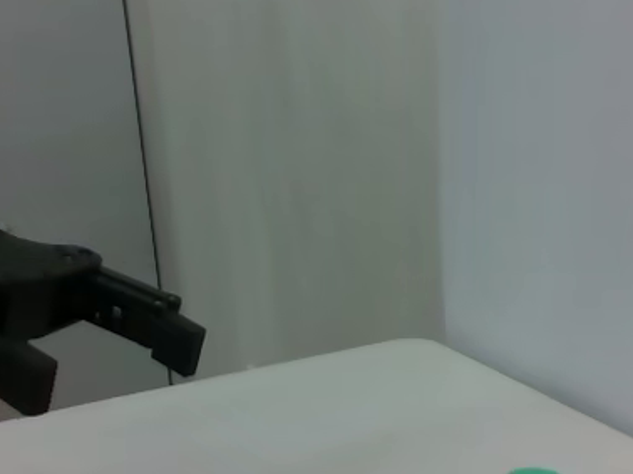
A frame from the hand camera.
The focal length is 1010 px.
Quick one: depth of point column 245, row 360? Report lengths in cm.

Approximately 175.1 cm.

Quick one: depth of point column 503, row 337? Report lengths in cm.

Approximately 84.3 cm.

Quick one: depth of point column 622, row 72? Report lengths in cm.

Approximately 66.6 cm.

Quick one: depth of point column 317, row 61? Report lengths in cm.

Approximately 130.4 cm.

Quick one: depth of point column 382, row 47? Report lengths in cm.

Approximately 116.0 cm.

